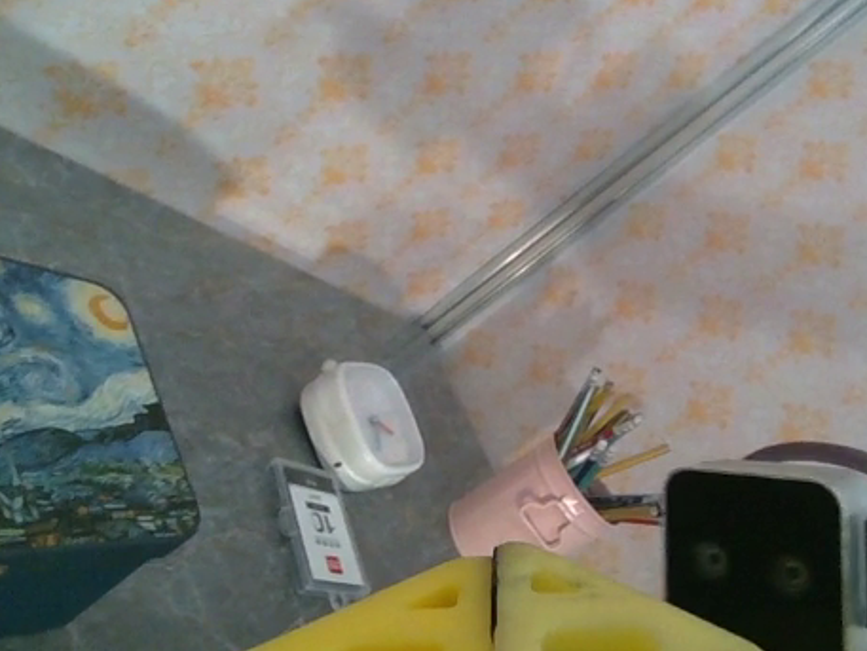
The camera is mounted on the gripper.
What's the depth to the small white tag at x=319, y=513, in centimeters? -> The small white tag at x=319, y=513 is at a depth of 47.3 cm.
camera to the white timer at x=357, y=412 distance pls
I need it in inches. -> The white timer at x=357, y=412 has a depth from the camera of 21.0 in.
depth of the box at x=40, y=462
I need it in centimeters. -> The z-distance from the camera to the box at x=40, y=462 is 25.2 cm.
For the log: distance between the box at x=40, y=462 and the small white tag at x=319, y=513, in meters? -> Measured point to point, the box at x=40, y=462 and the small white tag at x=319, y=513 are 0.238 m apart.
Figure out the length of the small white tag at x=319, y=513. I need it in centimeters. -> A ruler laid along the small white tag at x=319, y=513 would read about 6.2 cm.
